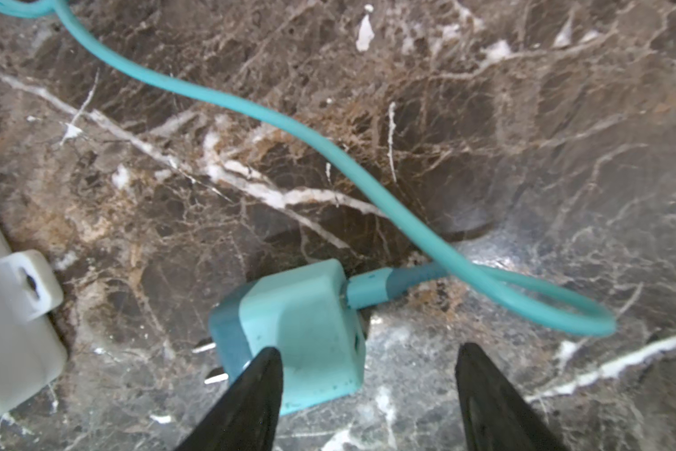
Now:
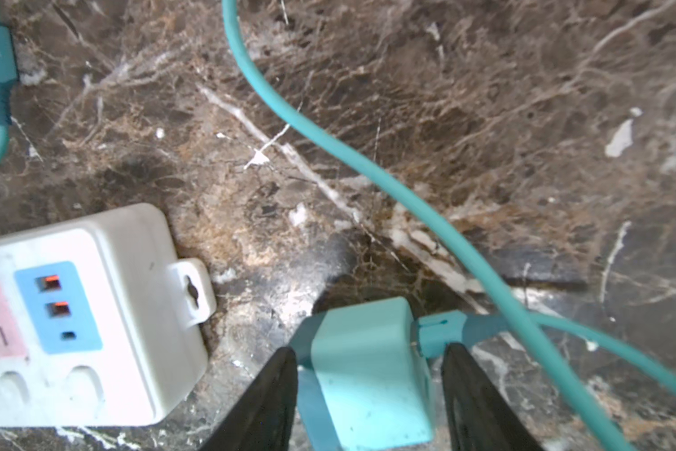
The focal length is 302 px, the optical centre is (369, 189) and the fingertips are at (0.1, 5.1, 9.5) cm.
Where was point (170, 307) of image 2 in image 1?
[2, 302]
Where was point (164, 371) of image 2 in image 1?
out of view
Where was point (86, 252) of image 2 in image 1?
out of view
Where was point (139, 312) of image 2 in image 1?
out of view
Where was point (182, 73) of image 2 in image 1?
out of view
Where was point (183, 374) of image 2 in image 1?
[26, 371]
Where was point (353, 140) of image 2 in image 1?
[152, 91]
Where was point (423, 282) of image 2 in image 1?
[247, 209]
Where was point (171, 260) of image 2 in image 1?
[1, 255]
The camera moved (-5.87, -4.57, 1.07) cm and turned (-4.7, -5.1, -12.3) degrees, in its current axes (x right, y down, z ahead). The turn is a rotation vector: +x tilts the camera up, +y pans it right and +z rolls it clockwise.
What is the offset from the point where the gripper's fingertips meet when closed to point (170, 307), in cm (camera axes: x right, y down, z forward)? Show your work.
In image 1: (2, 302)
Lens distortion: small
With the camera's turn undone = (2, 302) rotated by (4.7, 5.1, 12.3) degrees = (56, 197)
Shift in x = 56 - 170 = -114 px
Pixels from centre = 56 - 369 = -313 px
Depth = (focal length * move right - pixels from centre * move ahead) / shift = (302 * (-5.87) - (-313) * 1.07) / (-114) = (-1772.74 - (-334.91)) / (-114) = -1437.83 / (-114) = 12.6 cm
Right of the camera: about -8.3 cm
Down from the camera: about 4.6 cm
Offset = (right, down, depth) - fingertips = (-8.3, 4.6, 12.6) - (0.1, 5.1, 9.5) = (-8.4, -0.5, 3.1) cm
Is that point where the fingertips would close? no
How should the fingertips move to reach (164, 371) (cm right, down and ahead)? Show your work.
In image 1: out of view, so can't triangulate
Depth by eye: about 11.8 cm
Right of the camera: about -8.0 cm
Down from the camera: about 6.6 cm
Offset = (right, down, depth) - fingertips = (-8.0, 6.6, 11.8) - (0.1, 5.1, 9.5) = (-8.1, 1.5, 2.3) cm
Is that point where the fingertips would close? no
